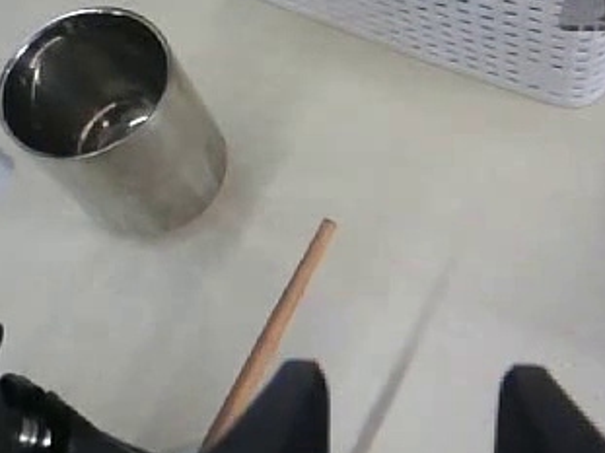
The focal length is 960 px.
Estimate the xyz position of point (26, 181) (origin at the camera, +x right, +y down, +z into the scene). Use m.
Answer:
(-0.125, -0.021, 0.451)

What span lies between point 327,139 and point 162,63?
0.087m

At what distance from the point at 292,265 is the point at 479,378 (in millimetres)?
91

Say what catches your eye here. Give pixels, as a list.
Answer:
- cup [115, 123]

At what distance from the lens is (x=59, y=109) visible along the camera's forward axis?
0.393m

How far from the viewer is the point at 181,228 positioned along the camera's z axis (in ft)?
1.380

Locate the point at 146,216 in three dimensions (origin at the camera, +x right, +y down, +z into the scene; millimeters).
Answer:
(-63, -4, 397)

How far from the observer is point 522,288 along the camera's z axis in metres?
0.376

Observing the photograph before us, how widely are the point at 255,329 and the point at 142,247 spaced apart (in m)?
0.065

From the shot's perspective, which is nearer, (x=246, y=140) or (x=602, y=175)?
(x=602, y=175)

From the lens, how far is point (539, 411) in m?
0.101

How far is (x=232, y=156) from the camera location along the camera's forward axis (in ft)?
1.418

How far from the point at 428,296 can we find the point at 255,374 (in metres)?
0.075

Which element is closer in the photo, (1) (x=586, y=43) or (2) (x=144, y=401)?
(1) (x=586, y=43)

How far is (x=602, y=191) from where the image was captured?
0.385 m

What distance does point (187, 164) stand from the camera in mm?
385

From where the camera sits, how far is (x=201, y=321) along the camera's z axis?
402 millimetres
